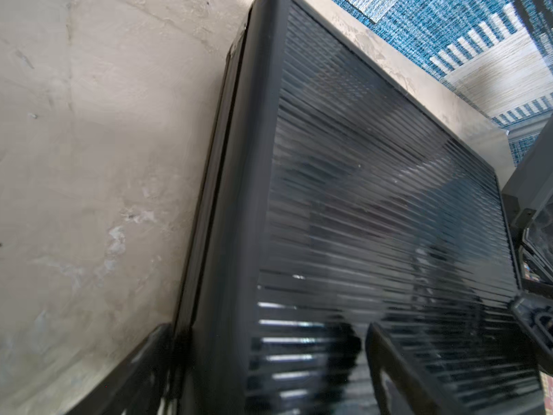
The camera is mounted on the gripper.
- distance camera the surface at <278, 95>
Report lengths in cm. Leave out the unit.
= 10.8
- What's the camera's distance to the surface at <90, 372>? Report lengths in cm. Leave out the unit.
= 9.9
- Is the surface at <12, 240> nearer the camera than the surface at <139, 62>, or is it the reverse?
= surface at <12, 240>
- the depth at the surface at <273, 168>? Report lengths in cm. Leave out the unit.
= 10.0
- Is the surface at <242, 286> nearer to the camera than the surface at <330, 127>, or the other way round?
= surface at <242, 286>
